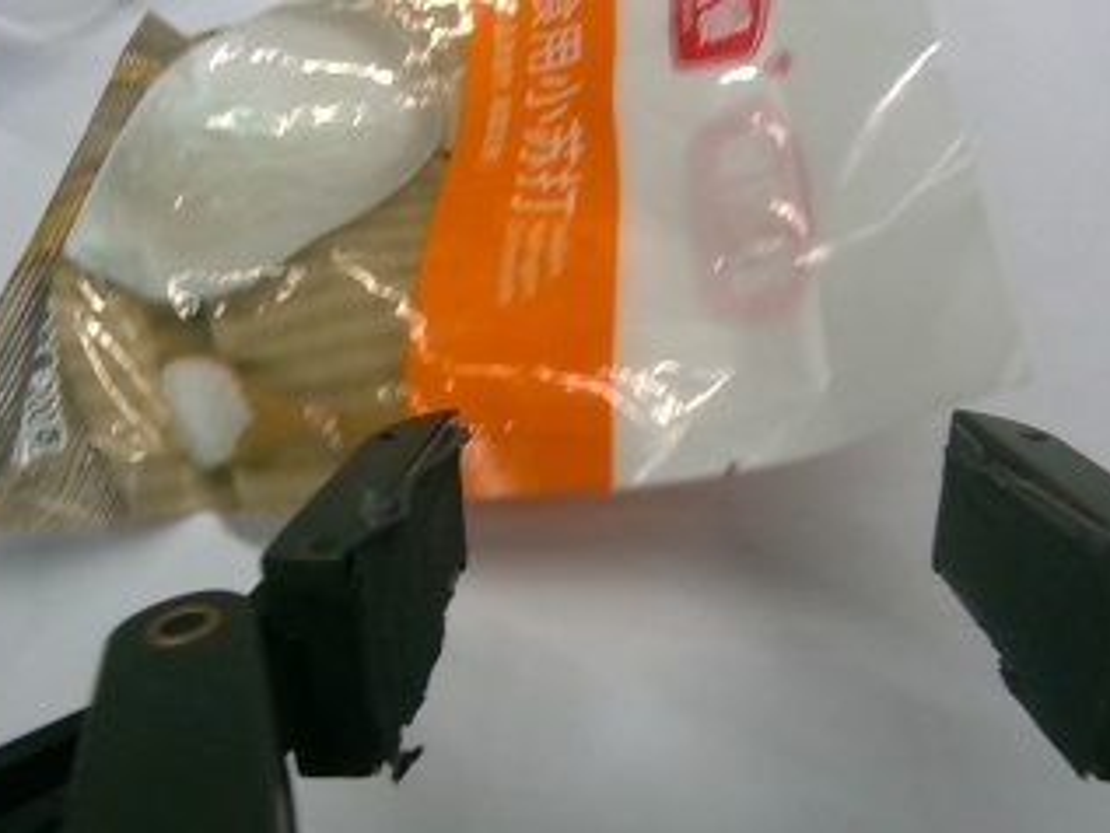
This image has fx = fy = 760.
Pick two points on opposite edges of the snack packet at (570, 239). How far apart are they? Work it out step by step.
Actual size ≈ 21.5 cm
Edge pixels: (14, 276), (982, 212)
Size in pixels = √((982 − 14)² + (276 − 212)²) = 970 px
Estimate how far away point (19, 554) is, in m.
0.16
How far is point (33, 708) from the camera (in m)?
0.15
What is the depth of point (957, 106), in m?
0.19
